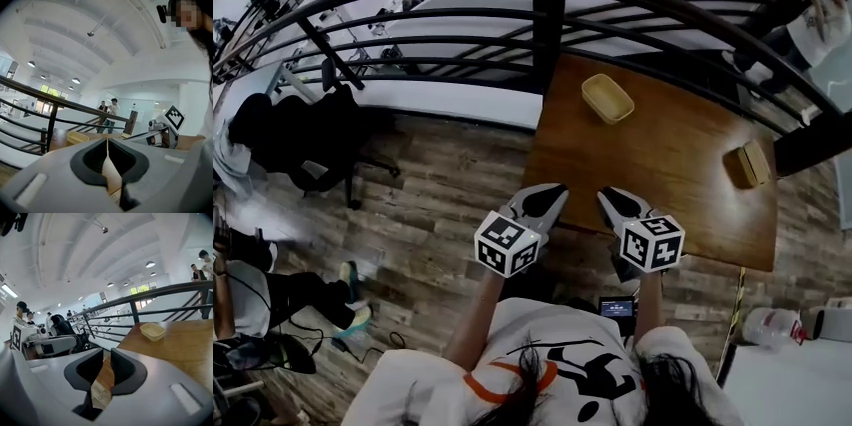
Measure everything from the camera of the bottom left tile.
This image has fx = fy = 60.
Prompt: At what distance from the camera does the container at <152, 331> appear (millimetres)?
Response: 387 millimetres

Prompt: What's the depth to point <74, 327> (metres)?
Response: 1.798 metres

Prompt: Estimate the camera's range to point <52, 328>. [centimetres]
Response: 86.7 centimetres

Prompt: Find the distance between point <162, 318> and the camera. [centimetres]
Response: 159.3 centimetres

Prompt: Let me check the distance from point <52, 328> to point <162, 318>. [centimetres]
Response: 275.9 centimetres

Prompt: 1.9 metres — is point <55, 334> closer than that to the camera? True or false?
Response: true

